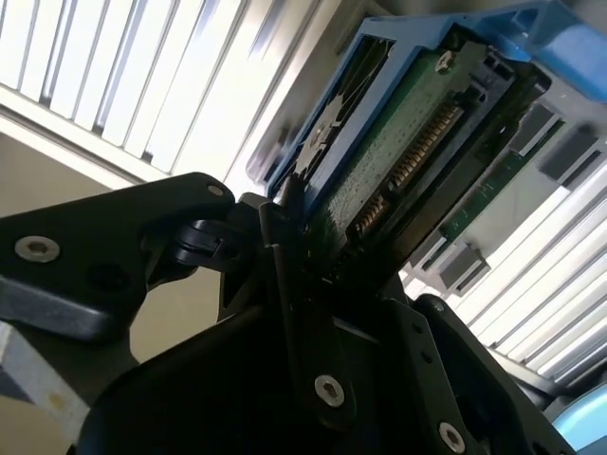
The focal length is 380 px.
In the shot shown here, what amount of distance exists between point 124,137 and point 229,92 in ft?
0.31

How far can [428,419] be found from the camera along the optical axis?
69 mm

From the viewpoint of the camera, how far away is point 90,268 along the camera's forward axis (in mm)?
70

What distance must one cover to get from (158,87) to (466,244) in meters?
0.27

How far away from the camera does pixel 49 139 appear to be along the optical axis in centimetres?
30.4

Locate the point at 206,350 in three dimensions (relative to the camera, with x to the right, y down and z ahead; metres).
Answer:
(-0.018, 0.024, 0.071)

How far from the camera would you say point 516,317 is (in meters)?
0.35

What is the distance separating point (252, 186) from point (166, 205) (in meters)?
0.22

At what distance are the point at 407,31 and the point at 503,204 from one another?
0.681ft

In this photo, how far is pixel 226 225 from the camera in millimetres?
109

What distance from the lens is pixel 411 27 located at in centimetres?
12.2

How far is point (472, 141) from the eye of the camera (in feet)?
0.29

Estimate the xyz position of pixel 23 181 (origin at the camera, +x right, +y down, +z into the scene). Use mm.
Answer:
(-242, -38, 322)

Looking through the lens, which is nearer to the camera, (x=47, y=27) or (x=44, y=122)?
(x=47, y=27)

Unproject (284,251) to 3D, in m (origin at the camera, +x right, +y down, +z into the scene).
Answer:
(-0.005, 0.007, 0.099)

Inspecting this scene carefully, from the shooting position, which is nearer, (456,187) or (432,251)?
(456,187)

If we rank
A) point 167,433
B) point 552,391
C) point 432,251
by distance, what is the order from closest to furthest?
point 167,433
point 432,251
point 552,391

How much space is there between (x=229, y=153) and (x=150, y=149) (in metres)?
0.07

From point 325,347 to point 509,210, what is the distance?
0.876 ft

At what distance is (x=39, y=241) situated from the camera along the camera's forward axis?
6.9cm

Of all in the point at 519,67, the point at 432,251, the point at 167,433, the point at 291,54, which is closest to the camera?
the point at 167,433

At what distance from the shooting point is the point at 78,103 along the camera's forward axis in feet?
0.94

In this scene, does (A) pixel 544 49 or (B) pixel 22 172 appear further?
(B) pixel 22 172
